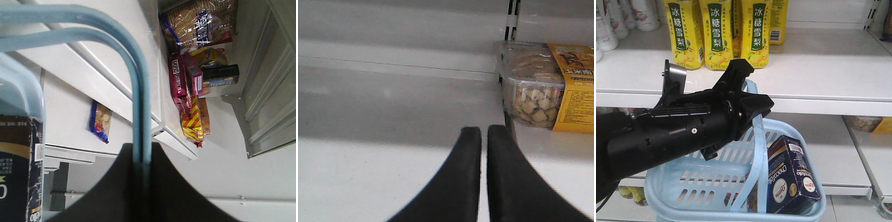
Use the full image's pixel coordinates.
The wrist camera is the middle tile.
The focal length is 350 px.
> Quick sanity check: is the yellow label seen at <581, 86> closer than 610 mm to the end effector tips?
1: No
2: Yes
2
